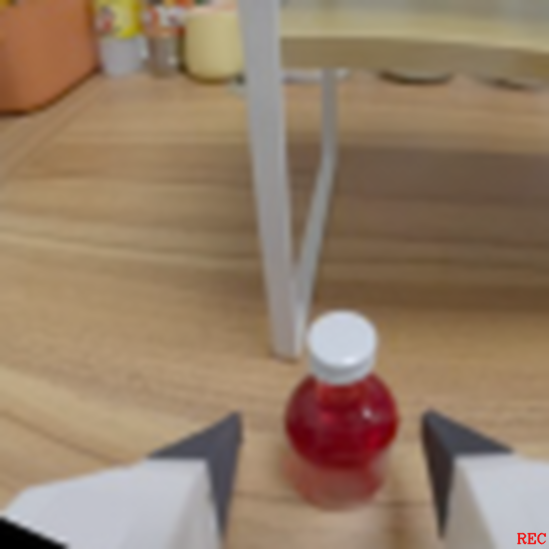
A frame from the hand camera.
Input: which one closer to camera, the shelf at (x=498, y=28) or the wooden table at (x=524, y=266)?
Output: the shelf
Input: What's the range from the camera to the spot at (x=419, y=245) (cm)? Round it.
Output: 29 centimeters
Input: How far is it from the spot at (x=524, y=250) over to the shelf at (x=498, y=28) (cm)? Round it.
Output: 19 centimeters
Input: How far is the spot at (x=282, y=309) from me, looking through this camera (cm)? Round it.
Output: 20 centimeters
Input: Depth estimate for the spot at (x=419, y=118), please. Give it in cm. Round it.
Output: 43 centimeters
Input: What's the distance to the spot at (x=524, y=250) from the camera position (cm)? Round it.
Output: 27 centimeters
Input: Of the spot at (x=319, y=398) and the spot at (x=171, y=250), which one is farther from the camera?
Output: the spot at (x=171, y=250)
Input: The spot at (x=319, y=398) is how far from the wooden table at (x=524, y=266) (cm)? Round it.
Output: 20 centimeters
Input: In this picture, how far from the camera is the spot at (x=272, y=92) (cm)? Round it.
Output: 13 centimeters
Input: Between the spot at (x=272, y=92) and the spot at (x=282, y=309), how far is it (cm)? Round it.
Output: 10 centimeters
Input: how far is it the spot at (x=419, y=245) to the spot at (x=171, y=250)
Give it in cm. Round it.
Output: 16 centimeters
